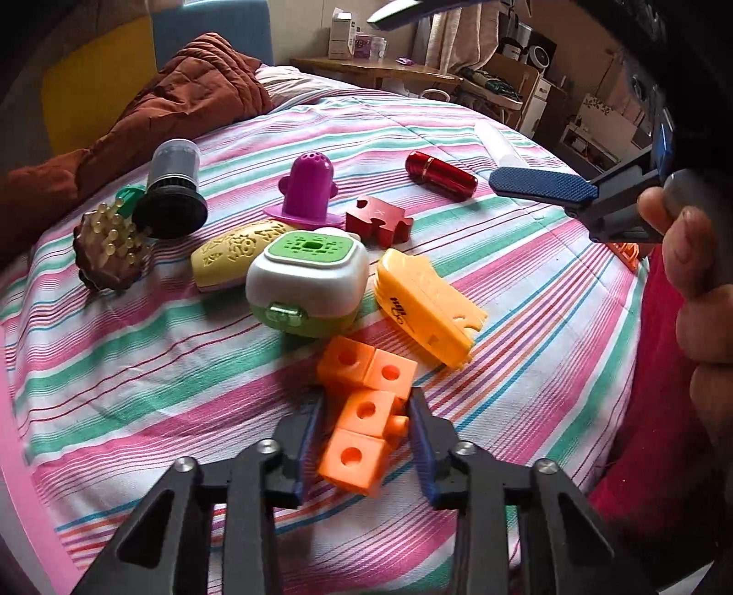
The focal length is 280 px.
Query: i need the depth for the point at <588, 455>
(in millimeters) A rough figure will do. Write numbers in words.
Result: One hundred thirteen millimetres
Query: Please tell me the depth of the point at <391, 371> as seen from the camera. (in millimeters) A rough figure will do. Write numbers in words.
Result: One hundred eighteen millimetres
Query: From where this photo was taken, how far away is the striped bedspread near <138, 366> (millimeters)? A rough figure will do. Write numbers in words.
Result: One hundred nineteen millimetres
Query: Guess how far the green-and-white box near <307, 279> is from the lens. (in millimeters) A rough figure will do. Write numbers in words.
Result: One hundred five millimetres
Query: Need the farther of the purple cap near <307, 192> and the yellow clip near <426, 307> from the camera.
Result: The purple cap
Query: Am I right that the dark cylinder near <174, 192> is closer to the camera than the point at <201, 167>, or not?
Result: Yes
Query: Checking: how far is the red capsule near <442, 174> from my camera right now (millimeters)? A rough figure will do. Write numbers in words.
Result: Two hundred thirty-two millimetres
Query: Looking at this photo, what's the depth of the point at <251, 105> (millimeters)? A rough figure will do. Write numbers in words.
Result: Three hundred eighteen millimetres
